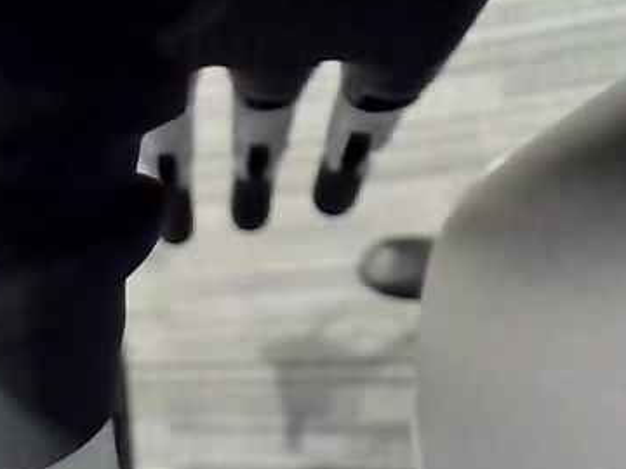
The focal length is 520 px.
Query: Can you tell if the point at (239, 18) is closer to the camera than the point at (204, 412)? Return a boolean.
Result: True
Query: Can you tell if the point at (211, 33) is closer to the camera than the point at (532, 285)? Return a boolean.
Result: True
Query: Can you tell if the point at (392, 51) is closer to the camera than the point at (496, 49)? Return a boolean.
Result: True
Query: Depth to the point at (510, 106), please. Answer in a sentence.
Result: Seen from the camera, the point at (510, 106) lies at a depth of 587 mm.
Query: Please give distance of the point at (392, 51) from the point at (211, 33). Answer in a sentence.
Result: Going straight from the point at (392, 51) to the point at (211, 33) covers 36 mm.
